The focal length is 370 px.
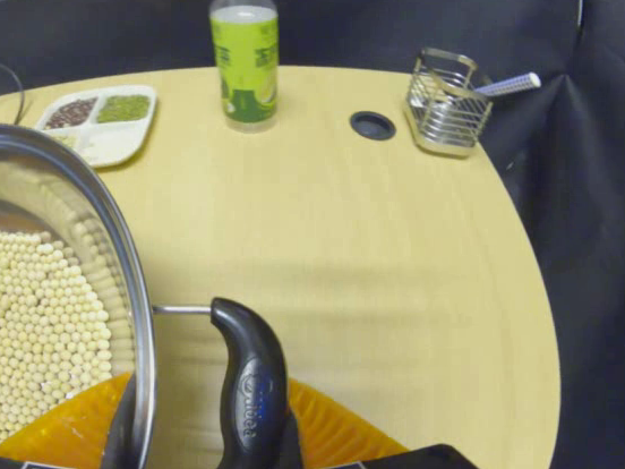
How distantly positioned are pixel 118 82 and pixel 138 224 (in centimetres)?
30.3

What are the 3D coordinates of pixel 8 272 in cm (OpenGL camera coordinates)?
(-18.2, -2.7, -16.2)

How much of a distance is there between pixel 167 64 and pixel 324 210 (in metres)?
0.437

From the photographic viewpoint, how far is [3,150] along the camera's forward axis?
134 mm

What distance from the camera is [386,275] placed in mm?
302

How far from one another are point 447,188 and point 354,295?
0.180 m

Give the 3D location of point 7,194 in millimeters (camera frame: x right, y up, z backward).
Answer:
(-176, 29, -156)

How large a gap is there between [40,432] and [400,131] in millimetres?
449

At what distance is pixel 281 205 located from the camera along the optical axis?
333 millimetres

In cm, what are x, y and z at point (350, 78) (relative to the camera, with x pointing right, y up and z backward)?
(7.1, 25.2, -49.0)

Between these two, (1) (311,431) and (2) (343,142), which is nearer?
(1) (311,431)

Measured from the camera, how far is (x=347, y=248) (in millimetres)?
313

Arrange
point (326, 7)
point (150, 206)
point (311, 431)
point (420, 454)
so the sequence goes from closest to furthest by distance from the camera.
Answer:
point (420, 454)
point (311, 431)
point (150, 206)
point (326, 7)

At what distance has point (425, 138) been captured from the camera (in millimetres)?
391

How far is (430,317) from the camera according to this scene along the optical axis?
0.284m

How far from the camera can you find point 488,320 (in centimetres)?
28.9

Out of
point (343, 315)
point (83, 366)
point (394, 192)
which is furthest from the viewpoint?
point (394, 192)

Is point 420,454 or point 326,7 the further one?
point 326,7

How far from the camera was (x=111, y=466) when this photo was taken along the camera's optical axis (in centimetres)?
6.6

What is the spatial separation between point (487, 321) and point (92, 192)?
0.314m

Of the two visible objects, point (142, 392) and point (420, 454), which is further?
point (142, 392)

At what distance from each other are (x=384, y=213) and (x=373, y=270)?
0.069m

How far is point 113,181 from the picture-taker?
0.327 m
